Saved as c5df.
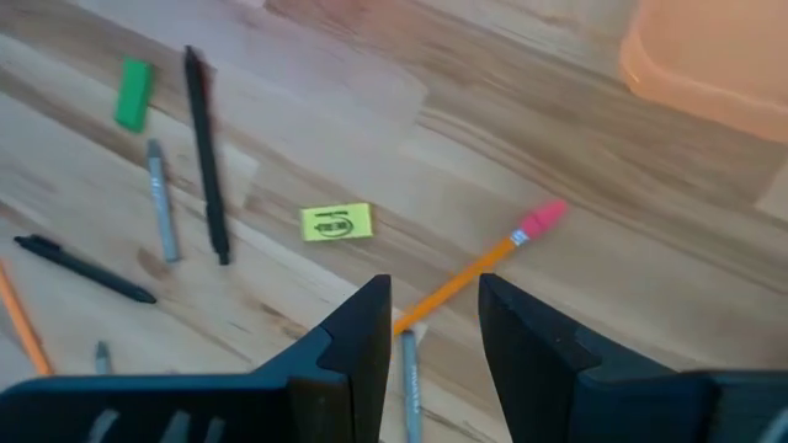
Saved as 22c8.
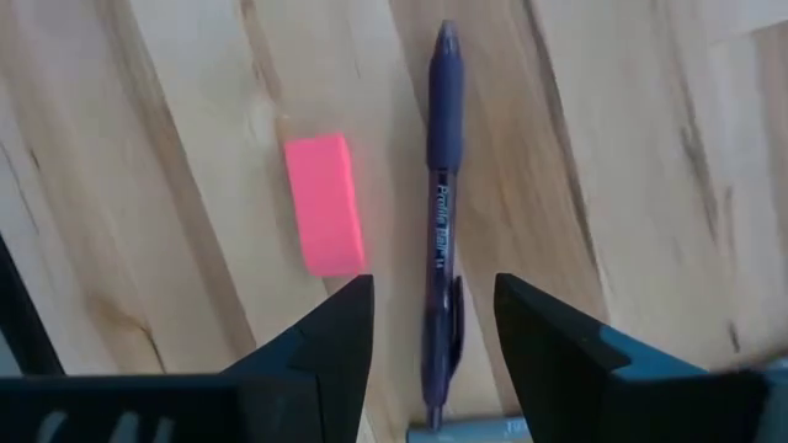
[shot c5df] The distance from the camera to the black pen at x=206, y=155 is 265 mm.
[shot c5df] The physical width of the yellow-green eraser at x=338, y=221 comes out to 20 mm.
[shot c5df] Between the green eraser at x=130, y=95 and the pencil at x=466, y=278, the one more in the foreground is the pencil.
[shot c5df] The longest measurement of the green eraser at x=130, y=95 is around 48 mm.
